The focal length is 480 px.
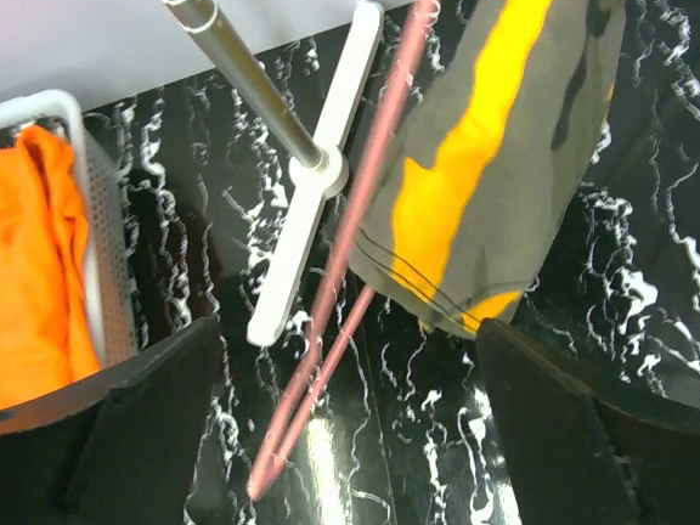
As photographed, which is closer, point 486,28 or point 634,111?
point 486,28

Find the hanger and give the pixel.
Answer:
[331,300]

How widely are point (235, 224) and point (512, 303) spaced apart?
12.56 inches

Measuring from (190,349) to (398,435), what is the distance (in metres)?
0.365

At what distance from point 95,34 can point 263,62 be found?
17.3cm

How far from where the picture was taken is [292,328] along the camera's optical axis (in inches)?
19.15

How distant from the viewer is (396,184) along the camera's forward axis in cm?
22.7

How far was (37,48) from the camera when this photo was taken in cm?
48.8

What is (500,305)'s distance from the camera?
1.009ft

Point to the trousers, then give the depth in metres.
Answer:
(494,154), 0.227 metres

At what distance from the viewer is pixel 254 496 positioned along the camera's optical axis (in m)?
0.464

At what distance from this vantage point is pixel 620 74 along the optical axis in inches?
17.82

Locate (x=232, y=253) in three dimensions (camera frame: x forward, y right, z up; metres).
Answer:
(0.517, -0.127, 0.010)

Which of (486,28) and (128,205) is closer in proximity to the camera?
(486,28)

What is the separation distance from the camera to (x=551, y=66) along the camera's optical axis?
23.2 cm

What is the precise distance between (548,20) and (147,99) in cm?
50.4

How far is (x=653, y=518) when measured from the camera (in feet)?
0.208

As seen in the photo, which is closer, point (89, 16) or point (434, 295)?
point (434, 295)

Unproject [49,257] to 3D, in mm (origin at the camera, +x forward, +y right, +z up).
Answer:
(430, -273, 5)
